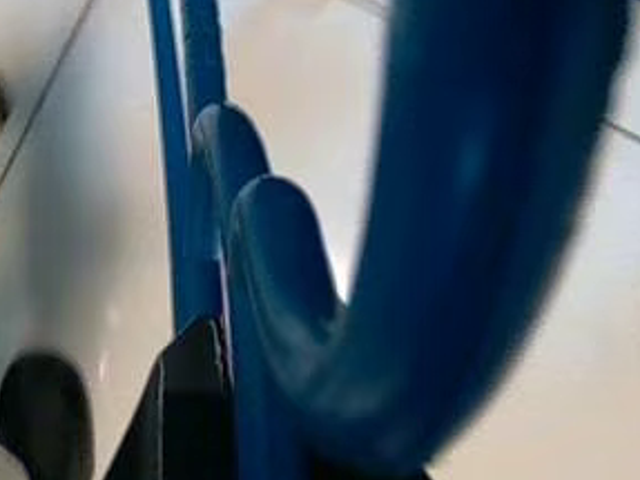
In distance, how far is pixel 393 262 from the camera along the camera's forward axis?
7.3cm

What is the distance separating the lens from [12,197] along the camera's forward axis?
643 mm

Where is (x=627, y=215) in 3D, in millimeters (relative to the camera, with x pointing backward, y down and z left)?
(-717, -19, -224)

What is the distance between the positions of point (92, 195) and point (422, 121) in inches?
24.07

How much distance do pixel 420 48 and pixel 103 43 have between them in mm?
620

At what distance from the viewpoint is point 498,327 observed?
74 mm

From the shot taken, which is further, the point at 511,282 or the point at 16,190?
the point at 16,190

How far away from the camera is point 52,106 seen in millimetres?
646

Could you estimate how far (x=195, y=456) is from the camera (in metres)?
0.074

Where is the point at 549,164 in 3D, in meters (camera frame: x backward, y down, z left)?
(-0.069, -0.006, -0.016)

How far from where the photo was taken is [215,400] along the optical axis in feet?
0.265

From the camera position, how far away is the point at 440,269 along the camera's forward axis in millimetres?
70

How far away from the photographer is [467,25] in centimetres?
6.8

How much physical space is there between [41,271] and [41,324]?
4.0 centimetres

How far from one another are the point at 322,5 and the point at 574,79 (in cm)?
62.9
